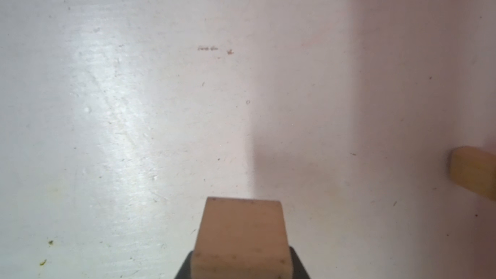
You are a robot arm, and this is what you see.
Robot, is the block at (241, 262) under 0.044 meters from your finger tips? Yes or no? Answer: yes
